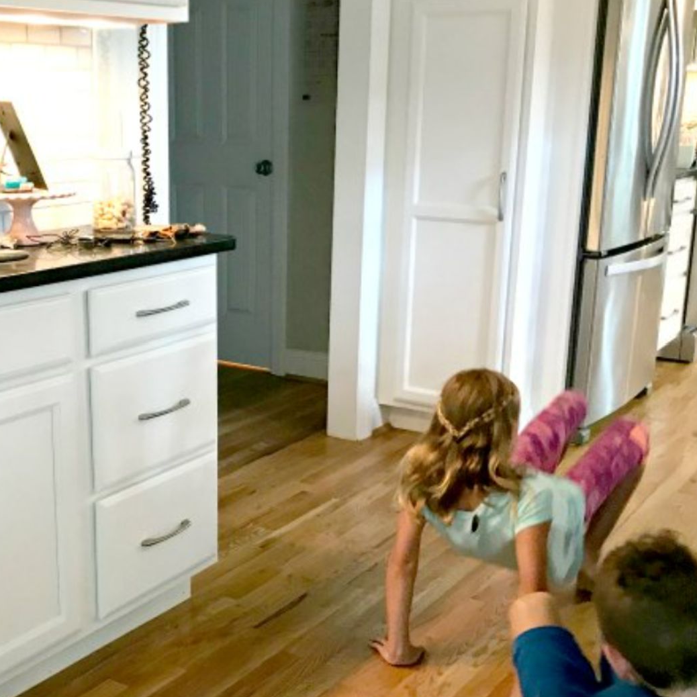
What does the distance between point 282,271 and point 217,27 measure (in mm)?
1143

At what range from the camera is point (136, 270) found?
222cm

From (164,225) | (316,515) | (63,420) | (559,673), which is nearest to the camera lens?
(559,673)

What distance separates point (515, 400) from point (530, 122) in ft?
5.56

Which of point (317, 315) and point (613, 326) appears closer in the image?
point (613, 326)

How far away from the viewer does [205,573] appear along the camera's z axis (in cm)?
279

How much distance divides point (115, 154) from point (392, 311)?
1.36m

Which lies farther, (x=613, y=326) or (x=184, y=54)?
(x=184, y=54)

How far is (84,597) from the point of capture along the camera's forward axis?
88.2 inches

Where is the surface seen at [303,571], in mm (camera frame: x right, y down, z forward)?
(-124, 613, 2810)

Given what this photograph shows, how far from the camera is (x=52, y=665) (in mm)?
2270

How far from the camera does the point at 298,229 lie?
15.3 feet

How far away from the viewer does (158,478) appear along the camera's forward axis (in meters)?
2.39

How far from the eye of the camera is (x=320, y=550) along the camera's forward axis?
2942mm

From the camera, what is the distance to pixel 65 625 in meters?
2.20

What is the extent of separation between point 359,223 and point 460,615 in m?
1.60

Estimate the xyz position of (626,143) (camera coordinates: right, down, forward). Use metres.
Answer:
(1.02, -0.75, 3.76)

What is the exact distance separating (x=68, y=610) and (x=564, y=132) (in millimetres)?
2390

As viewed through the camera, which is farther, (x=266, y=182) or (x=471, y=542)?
(x=266, y=182)

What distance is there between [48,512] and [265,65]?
9.65ft

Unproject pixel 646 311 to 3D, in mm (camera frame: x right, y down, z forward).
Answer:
(1246, -156, 4300)

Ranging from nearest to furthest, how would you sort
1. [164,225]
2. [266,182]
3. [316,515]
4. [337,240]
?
[164,225], [316,515], [337,240], [266,182]

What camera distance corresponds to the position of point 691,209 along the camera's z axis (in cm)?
506
